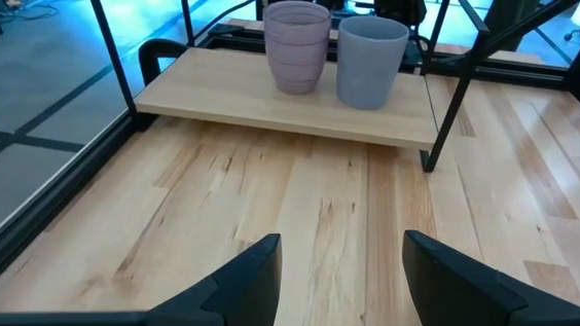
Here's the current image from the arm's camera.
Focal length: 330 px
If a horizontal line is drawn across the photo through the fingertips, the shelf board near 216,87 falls above it.
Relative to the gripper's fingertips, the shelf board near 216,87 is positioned 14.5 centimetres to the left, 2.9 centimetres up and 39.6 centimetres forward.
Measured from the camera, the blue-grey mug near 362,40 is 38.8 centimetres away.
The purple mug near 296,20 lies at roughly 42.6 centimetres from the camera.
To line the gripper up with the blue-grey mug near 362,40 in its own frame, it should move 5.0 centimetres to the right and 8.6 centimetres up.
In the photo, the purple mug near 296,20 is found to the left of the gripper.
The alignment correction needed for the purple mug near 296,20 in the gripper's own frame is 2.9 centimetres to the left and 11.4 centimetres up.
